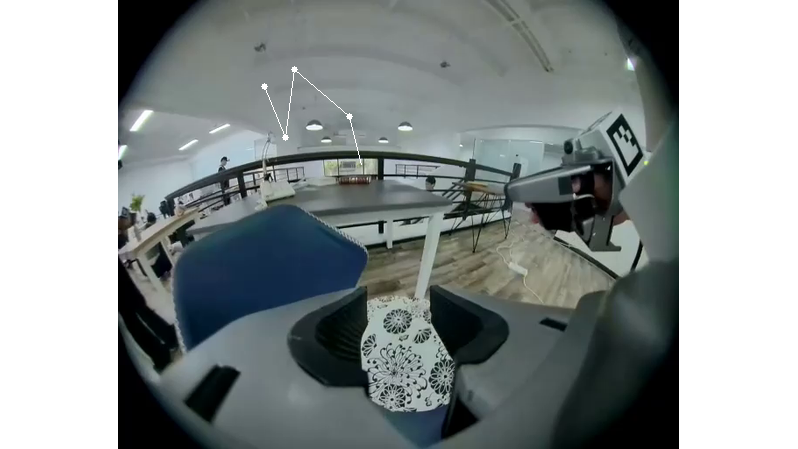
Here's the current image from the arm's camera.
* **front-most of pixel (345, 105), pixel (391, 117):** Pixel (345, 105)
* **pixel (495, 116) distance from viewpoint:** 7.6 feet
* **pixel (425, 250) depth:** 2.3 feet
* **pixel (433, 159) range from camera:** 4.7 feet
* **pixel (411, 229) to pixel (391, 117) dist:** 20.1 feet
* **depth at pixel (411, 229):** 5.8 feet
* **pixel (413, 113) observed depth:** 15.7 feet
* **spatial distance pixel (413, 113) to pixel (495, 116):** 12.3 feet
